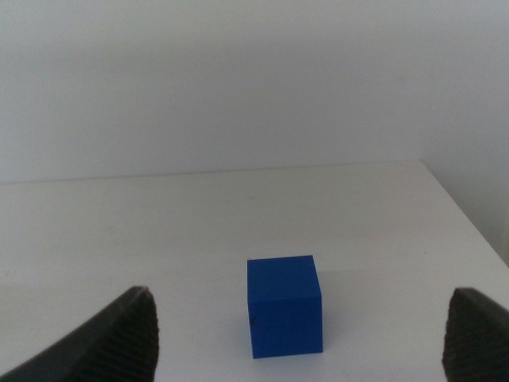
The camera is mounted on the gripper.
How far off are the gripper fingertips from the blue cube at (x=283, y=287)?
20.9 cm
